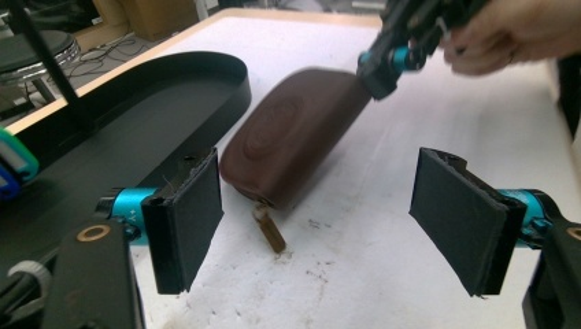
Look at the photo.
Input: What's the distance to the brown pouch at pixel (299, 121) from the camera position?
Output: 20.7 cm
